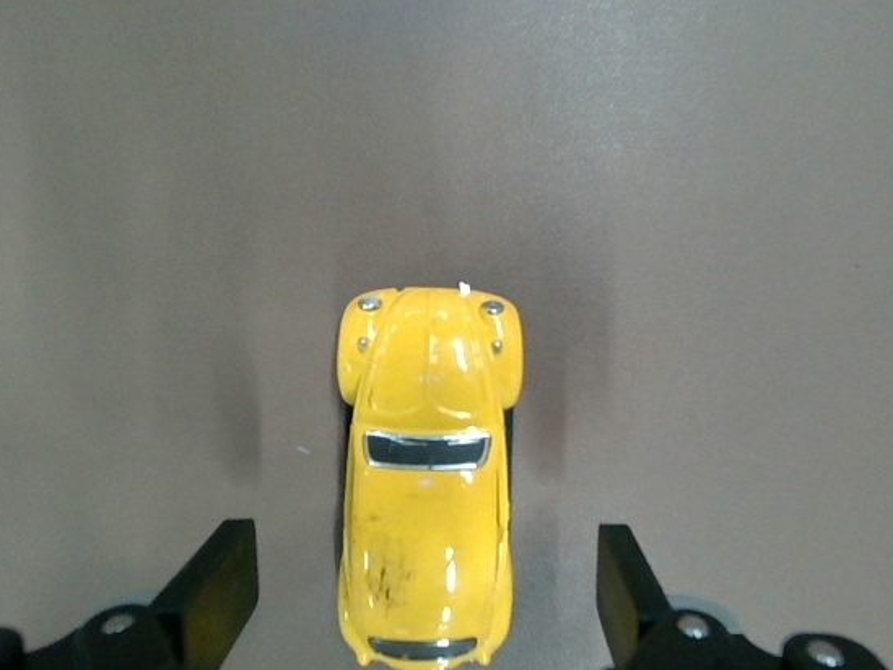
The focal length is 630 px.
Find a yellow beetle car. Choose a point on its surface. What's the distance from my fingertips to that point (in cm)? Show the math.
Where the fingertips would meet: at (432, 540), depth ≈ 16.4 cm
Yellow beetle car: at (428, 356), depth ≈ 15.1 cm
Ahead = object depth - fingertip depth = 15.1 - 16.4 = -1.3 cm
Right of the fingertips ≈ 0.0 cm
Down from the fingertips ≈ -4.9 cm
Distance = sqrt(ahead^2 + right^2 + down^2) = sqrt((-1.3)^2 + 0.0^2 + (-4.9)^2) = 5.1 cm
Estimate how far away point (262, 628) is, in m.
0.18
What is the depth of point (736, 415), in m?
0.18
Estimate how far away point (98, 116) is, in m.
0.17
